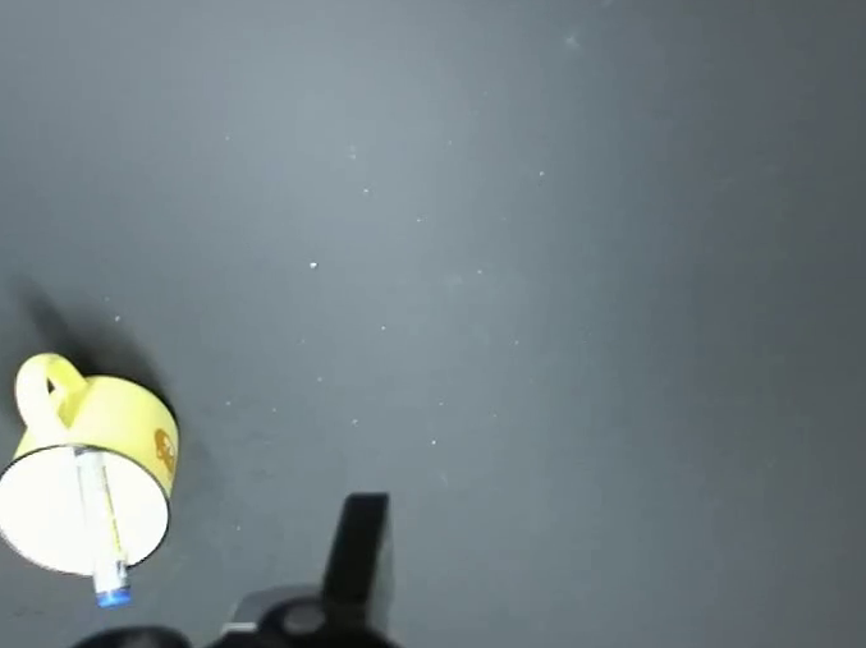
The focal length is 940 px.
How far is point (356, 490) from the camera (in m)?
0.662
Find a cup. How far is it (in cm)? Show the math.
Pixel: (124, 423)
Opposite edges: (68, 573), (107, 375)
Apparent size = √((107 - 68)² + (573 - 375)²) = 202 px
Real size ≈ 12.0 cm
Depth = focal length · real size / apparent size = 940 · 12.0 / 202 = 55.8 cm
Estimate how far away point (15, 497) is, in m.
0.523
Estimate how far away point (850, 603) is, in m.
0.815
